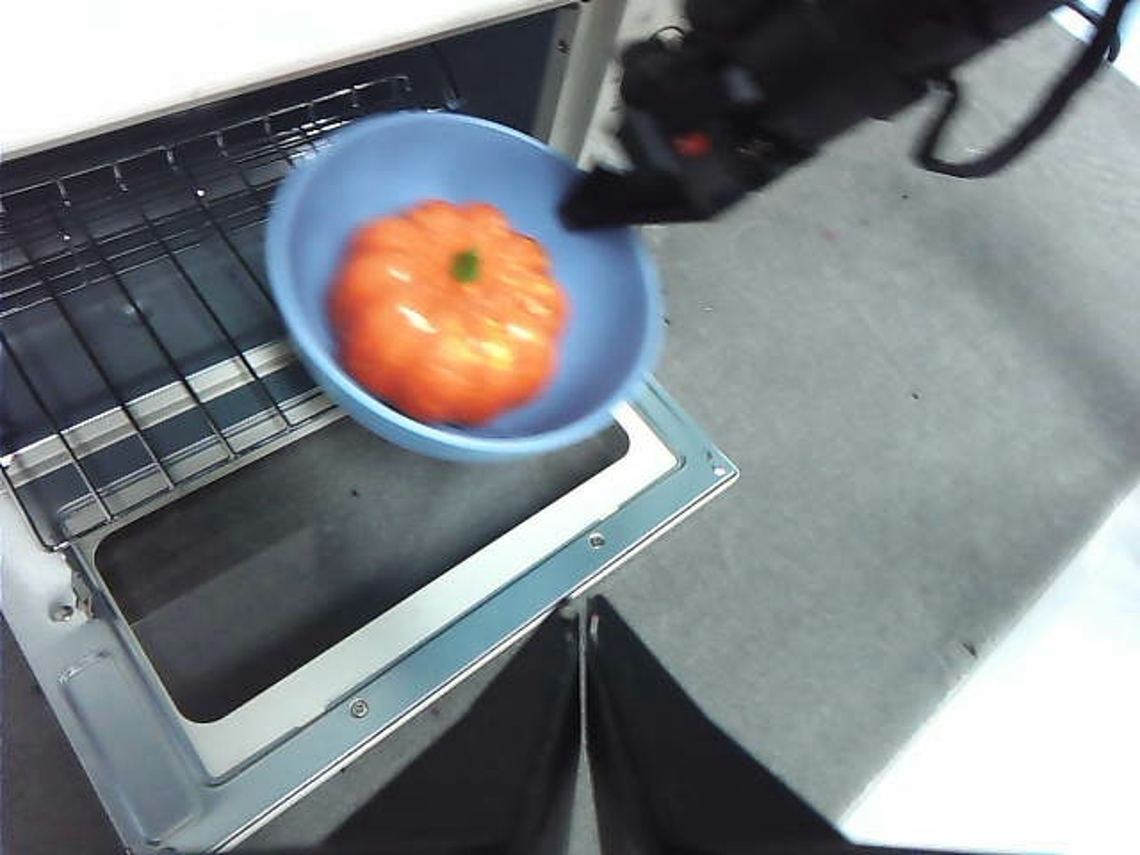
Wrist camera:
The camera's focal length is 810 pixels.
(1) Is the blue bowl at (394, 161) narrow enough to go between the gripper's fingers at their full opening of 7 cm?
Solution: no
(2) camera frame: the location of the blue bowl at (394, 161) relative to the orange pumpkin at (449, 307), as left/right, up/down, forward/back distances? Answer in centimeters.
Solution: 2.6 left / 6.2 up / 2.7 forward
